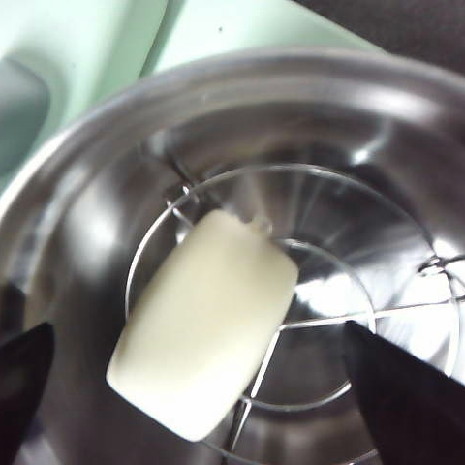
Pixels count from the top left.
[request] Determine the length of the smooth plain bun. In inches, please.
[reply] That's around 2.4 in.
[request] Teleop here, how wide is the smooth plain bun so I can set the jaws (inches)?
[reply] Probably around 1.4 in.
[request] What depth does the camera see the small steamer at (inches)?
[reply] Estimated at 4.0 in.
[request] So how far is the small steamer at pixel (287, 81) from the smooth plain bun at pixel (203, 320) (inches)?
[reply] It comes to 2.4 in.
